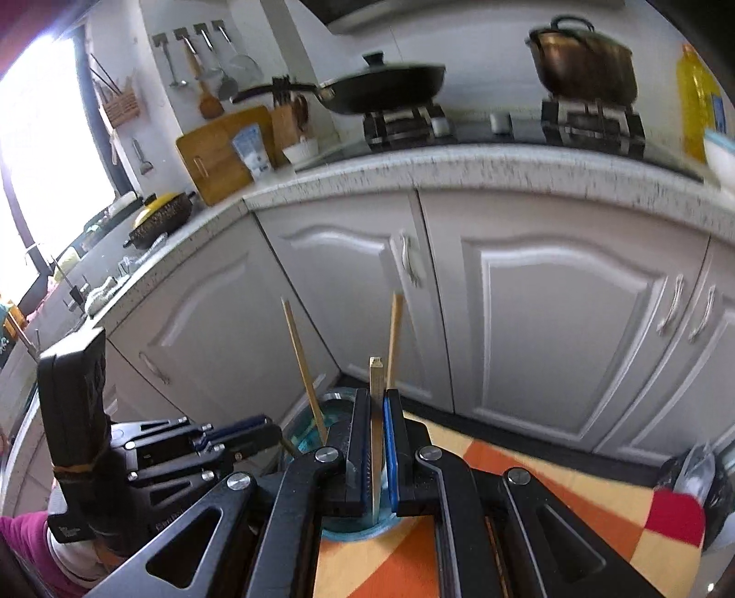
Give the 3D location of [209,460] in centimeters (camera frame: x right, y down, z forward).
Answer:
(-9.2, 7.6, 13.0)

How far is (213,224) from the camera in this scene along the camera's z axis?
53.3 cm

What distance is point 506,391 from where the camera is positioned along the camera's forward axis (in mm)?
588

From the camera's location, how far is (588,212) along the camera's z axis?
0.25 metres

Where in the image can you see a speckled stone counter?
(459, 169)

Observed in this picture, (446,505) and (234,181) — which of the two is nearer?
(446,505)

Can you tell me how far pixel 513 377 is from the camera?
54.0cm

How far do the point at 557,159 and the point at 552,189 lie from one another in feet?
0.12

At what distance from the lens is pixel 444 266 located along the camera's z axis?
0.45m

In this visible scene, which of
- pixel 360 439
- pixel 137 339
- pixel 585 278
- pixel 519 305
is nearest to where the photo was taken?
pixel 360 439

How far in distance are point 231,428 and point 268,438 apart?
2.7 centimetres

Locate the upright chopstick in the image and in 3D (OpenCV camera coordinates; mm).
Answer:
[377,373], at (3, 19, 114)

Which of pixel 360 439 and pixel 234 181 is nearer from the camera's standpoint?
pixel 360 439

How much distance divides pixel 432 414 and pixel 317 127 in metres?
1.07

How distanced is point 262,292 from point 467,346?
52.8 cm

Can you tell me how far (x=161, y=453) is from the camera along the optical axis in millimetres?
141

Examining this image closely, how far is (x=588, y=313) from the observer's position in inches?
13.32

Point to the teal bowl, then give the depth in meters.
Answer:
(331,405), 0.230 meters

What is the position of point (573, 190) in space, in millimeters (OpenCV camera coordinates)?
(225, -150, 226)

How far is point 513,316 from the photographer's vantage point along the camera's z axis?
43.6cm
